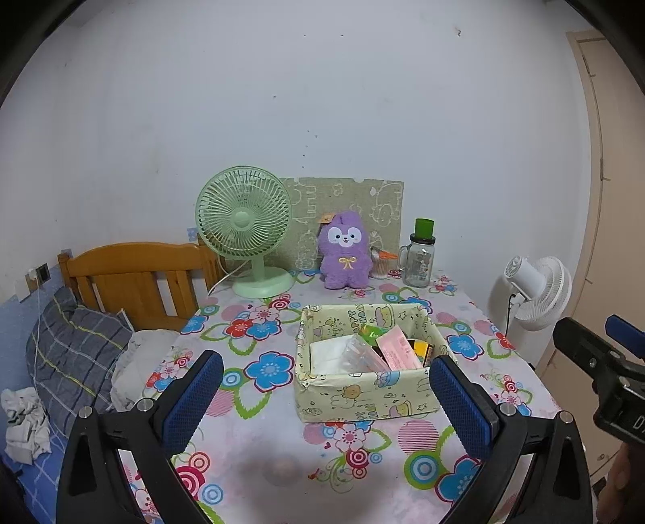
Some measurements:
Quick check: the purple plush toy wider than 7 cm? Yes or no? Yes
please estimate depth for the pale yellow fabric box Approx. 26.0 cm
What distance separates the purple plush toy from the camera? Approx. 64.4 cm
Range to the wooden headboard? Approx. 71.7 cm
